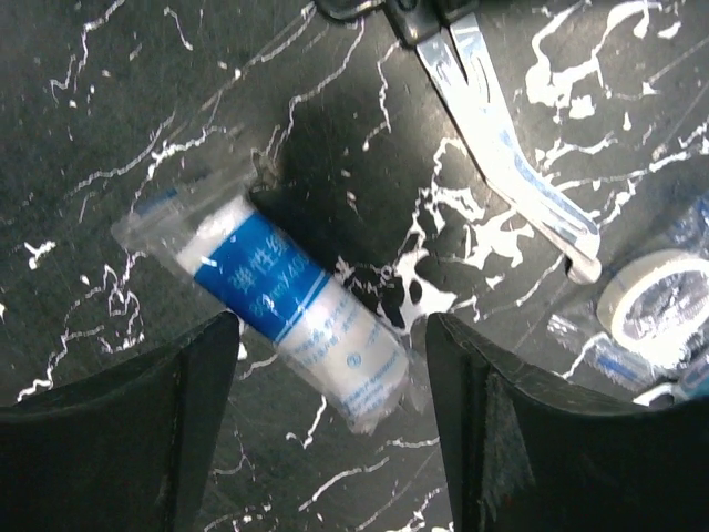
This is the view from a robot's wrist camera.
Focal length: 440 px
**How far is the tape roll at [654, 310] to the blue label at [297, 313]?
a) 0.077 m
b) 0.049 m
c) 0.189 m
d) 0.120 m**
d) 0.120 m

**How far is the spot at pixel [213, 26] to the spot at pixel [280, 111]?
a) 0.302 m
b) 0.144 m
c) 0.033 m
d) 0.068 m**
c) 0.033 m

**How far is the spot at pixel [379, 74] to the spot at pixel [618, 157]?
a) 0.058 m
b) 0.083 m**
b) 0.083 m

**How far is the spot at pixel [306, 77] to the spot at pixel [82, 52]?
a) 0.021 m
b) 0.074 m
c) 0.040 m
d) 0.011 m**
b) 0.074 m

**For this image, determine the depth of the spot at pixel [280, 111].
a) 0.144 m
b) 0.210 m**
a) 0.144 m

